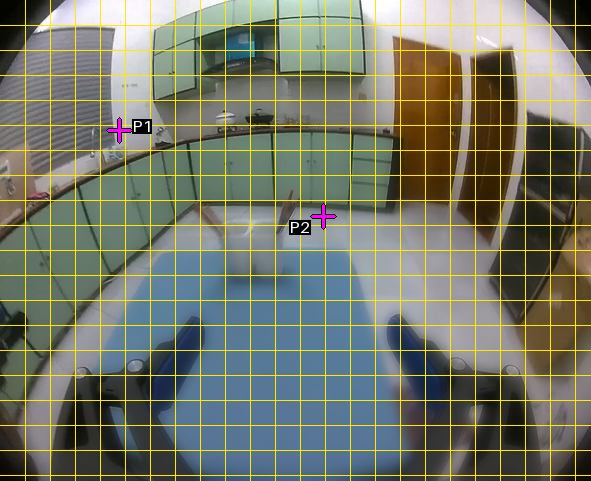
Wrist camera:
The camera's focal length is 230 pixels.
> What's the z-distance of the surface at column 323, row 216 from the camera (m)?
2.069
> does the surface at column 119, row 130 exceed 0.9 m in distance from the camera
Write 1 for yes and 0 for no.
1
